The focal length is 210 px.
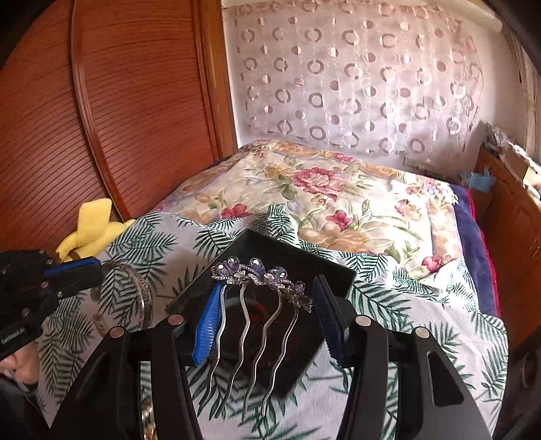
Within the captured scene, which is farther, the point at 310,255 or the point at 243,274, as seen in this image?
the point at 310,255

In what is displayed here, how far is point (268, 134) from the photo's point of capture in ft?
6.553

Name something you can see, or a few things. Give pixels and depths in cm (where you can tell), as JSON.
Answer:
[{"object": "box", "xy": [304, 260], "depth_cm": 20.0}, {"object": "wooden wardrobe", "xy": [118, 118], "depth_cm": 59.7}, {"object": "bangle", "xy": [139, 286]}]

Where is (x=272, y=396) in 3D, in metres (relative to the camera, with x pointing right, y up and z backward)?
(0.002, -0.153, -0.143)

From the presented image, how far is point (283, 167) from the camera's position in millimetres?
1091

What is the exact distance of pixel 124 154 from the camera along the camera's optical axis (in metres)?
0.691

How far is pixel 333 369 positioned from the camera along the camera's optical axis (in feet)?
0.515

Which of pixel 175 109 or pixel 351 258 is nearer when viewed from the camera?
pixel 351 258

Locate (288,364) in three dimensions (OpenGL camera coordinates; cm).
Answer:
(1.6, -11.9, -15.4)

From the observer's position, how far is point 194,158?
1.091 m

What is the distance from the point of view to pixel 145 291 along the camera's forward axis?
0.240 meters

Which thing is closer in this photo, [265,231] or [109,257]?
[109,257]

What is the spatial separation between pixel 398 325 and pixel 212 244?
0.269 meters

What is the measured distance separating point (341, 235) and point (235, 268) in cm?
61.4

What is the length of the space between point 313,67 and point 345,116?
20.48 inches

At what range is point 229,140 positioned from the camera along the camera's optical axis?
6.825 feet

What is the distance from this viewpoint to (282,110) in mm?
1767

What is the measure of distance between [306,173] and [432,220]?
65.9 centimetres
